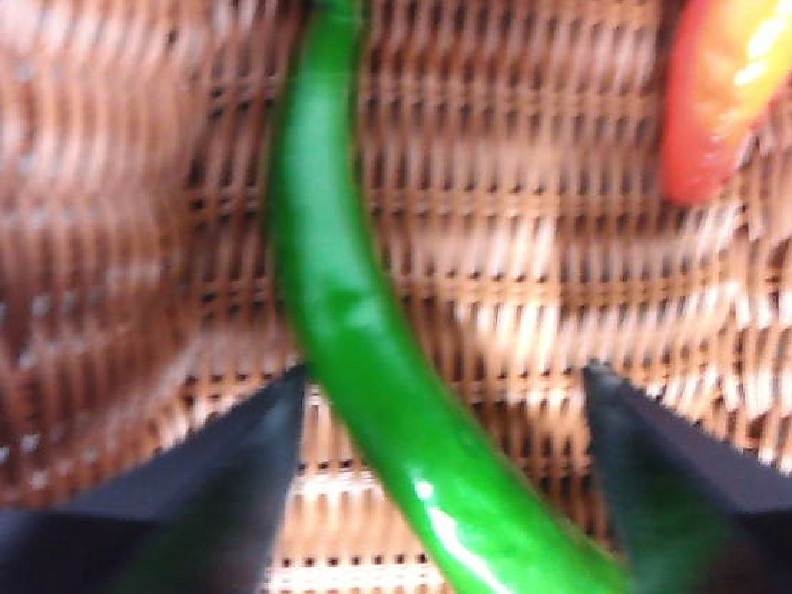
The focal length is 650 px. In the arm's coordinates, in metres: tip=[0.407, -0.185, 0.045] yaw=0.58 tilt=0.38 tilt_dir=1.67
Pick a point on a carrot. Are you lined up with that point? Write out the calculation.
Carrot: pixel (751, 36)
Going straight down, the gripper lands at: (445, 382)
Gap right in the image ≈ 0.061 m
Gap up in the image ≈ 0.069 m
Image right, in the arm's axes = (cos(yaw), sin(yaw)) = (cos(0.58), sin(0.58)) = (0.836, 0.548)
Image up, in the arm's axes = (-sin(yaw), cos(yaw)) = (-0.548, 0.836)
Move = gap right × image right + gap up × image up = 0.061 × (0.836, 0.548) + 0.069 × (-0.548, 0.836) = (0.013, 0.091) m
Target = tip + move = (0.407, -0.185) + (0.013, 0.091) = (0.420, -0.094) m
Length of the move = √(0.013² + 0.091²) = 0.092 m
Lined up (within 0.02 m)? 0.092 ≥ 0.02, so no
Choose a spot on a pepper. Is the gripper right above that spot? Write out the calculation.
Pepper: pixel (353, 338)
Going straight down, the gripper lands at: (445, 382)
Gap right in the image ≈ -0.019 m
Gap up in the image ≈ 0.010 m
Image right, in the arm's axes = (cos(yaw), sin(yaw)) = (cos(0.58), sin(0.58)) = (0.836, 0.548)
Image up, in the arm's axes = (-sin(yaw), cos(yaw)) = (-0.548, 0.836)
Move = gap right × image right + gap up × image up = -0.019 × (0.836, 0.548) + 0.010 × (-0.548, 0.836) = (-0.021, -0.002) m
Target = tip + move = (0.407, -0.185) + (-0.021, -0.002) = (0.386, -0.187) m
Length of the move = √((-0.021)² + (-0.002)²) = 0.021 m
Lined up (within 0.02 m)? 0.021 ≥ 0.02, so no
